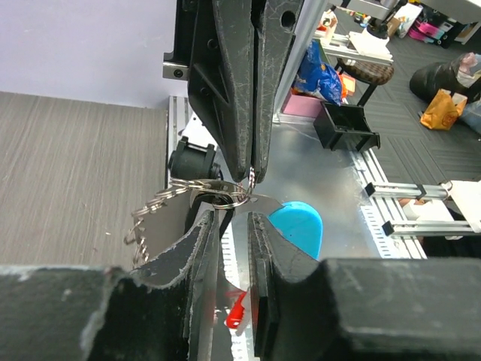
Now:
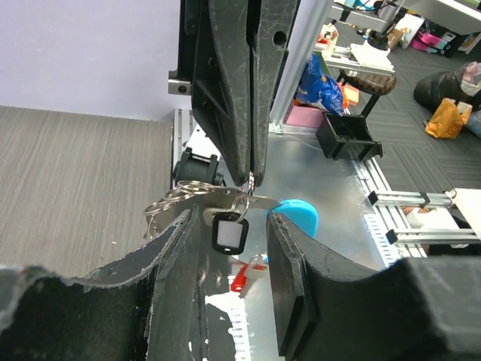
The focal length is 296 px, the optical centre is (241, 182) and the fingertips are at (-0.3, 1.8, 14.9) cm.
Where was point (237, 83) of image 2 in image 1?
[240, 67]
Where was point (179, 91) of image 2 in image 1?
[175, 75]
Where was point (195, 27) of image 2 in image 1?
[194, 3]
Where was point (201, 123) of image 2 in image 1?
[198, 111]
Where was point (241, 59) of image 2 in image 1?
[244, 40]
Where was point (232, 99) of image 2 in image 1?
[233, 85]
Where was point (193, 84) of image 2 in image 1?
[190, 68]
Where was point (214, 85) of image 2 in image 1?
[213, 70]
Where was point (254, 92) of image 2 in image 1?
[258, 78]
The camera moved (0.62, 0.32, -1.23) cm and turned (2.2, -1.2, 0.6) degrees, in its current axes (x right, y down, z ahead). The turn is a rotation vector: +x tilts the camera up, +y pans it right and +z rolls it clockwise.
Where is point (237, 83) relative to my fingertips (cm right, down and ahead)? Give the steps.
Match in image 1: (240, 67)
Lens distortion: small
With the camera's turn undone = (240, 67) rotated by (-2.2, 1.2, -0.6) degrees = (245, 80)
Parallax in x = 245 - 237 = 8 px, too small to triangulate
Depth ≈ 15.6 cm
Right of the camera = (x - centre x) × depth / focal length = (237 - 241) × 15.6 / 296 = -0.2 cm
Down from the camera = (y - centre y) × depth / focal length = (83 - 182) × 15.6 / 296 = -5.2 cm
Offset = (right, down, depth) - fingertips = (-0.2, -5.2, 15.6) - (-0.3, 1.8, 14.9) = (0.1, -7.0, 0.7) cm
Would closing now pinch that exact spot? no
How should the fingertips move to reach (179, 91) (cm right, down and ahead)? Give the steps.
Match in image 1: (175, 75)
Lens distortion: small
With the camera's turn undone = (175, 75) rotated by (-2.2, 1.2, -0.6) degrees = (181, 89)
Parallax in x = 181 - 179 = 2 px, too small to triangulate
Depth ≈ 20.7 cm
Right of the camera = (x - centre x) × depth / focal length = (179 - 241) × 20.7 / 296 = -4.3 cm
Down from the camera = (y - centre y) × depth / focal length = (91 - 182) × 20.7 / 296 = -6.4 cm
Offset = (right, down, depth) - fingertips = (-4.3, -6.4, 20.7) - (-0.3, 1.8, 14.9) = (-4.0, -8.2, 5.8) cm
Would closing now pinch that exact spot? no
